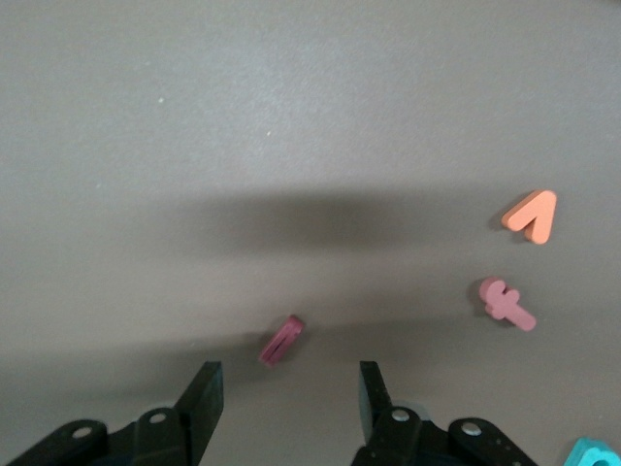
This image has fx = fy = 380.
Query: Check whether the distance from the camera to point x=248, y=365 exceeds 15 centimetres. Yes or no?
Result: yes
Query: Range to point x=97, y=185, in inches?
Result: around 7.0 inches
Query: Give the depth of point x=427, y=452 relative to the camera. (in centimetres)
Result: around 10.3 centimetres
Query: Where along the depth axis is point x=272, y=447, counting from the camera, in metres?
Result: around 0.205 metres
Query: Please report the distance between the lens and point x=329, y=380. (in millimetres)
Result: around 198 millimetres
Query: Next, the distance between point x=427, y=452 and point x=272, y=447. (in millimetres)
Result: around 128 millimetres
